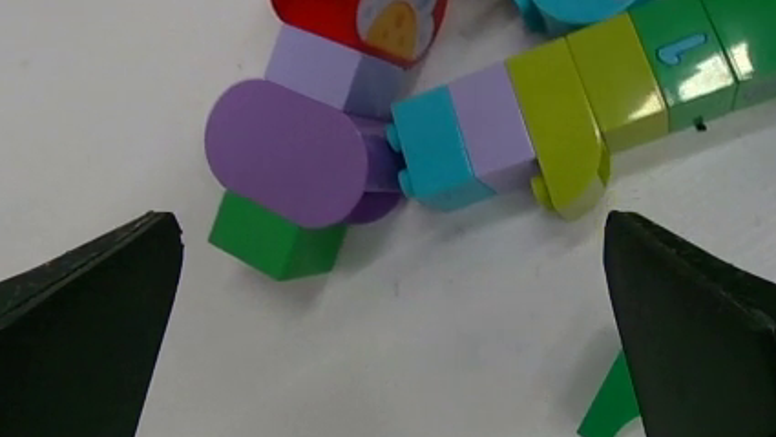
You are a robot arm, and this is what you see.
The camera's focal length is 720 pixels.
Hooking the yellow-green brick seen at 610,57 and towing it leftward across the picture would take it which way, toward the centre or away from the centre?

Toward the centre

To push the yellow-green brick seen at 610,57 off the nearer of the photo's left and right edges, which side of it do I poke, right or left?

Left

